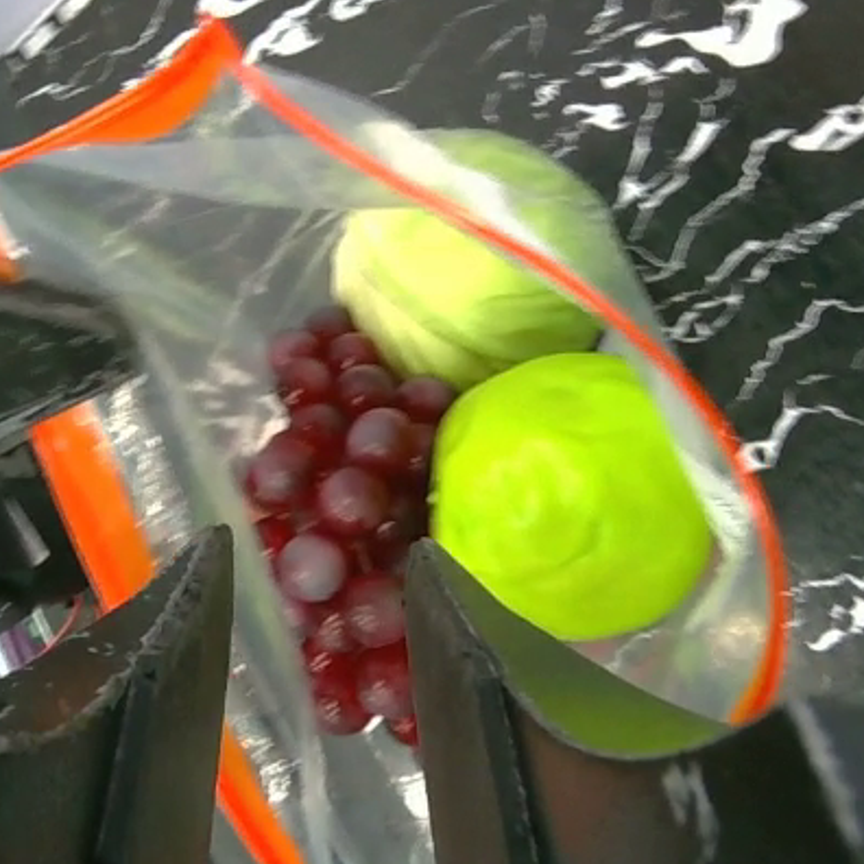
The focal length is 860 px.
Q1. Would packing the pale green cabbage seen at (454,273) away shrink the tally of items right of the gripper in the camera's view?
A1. yes

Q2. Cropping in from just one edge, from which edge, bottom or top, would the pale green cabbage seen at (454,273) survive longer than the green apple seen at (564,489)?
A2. bottom

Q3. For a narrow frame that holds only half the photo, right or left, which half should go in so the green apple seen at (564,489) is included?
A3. right

